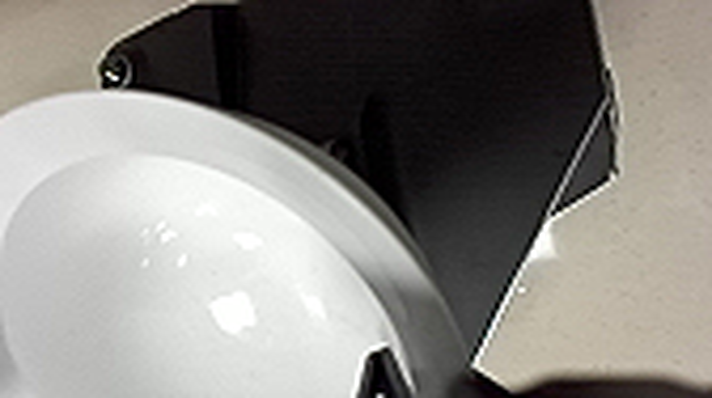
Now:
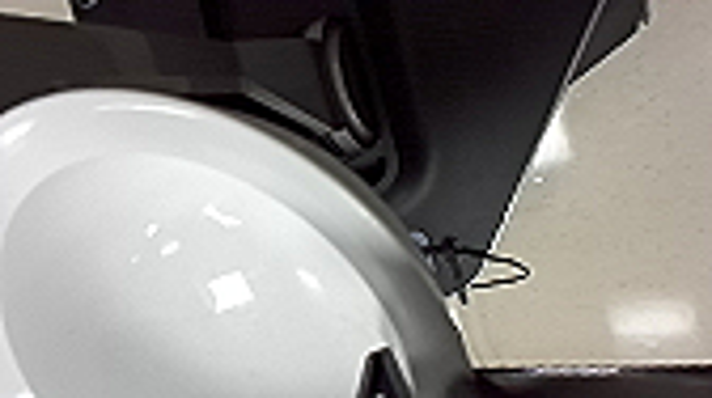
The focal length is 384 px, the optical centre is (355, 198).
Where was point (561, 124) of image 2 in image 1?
[543, 243]
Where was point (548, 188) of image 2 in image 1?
[531, 300]
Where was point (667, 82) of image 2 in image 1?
[639, 217]
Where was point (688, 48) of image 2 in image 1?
[657, 189]
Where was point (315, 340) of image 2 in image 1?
out of view
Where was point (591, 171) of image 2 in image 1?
[570, 291]
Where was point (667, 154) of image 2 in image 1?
[642, 283]
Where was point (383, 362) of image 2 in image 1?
on the gripper
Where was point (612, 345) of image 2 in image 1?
out of view
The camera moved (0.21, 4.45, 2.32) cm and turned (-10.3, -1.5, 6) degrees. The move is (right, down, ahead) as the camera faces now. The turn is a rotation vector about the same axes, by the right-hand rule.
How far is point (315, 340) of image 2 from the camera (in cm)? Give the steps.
Match in image 1: out of view, so can't triangulate
Depth by eye: about 14.7 cm
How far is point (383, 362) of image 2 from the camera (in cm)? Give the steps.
Match in image 1: it moves with the camera, so can't triangulate
Depth by eye: about 10.8 cm
